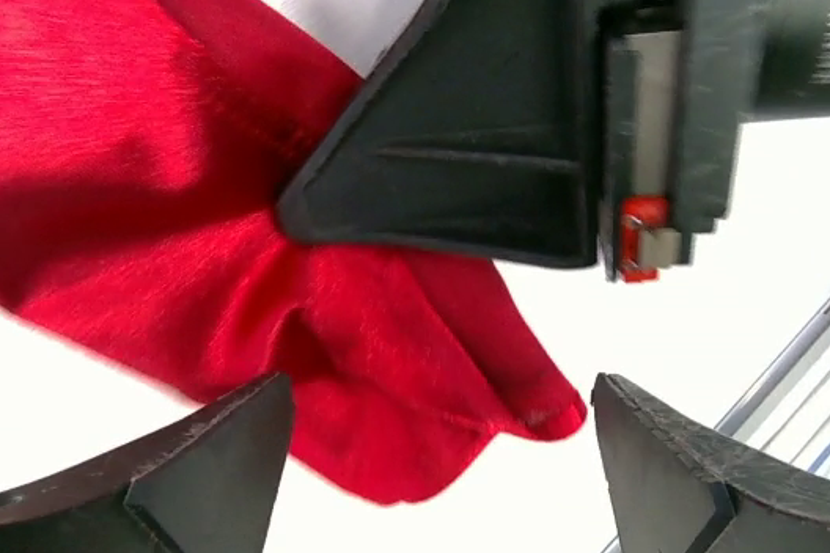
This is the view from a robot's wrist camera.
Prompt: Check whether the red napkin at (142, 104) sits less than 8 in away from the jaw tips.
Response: Yep

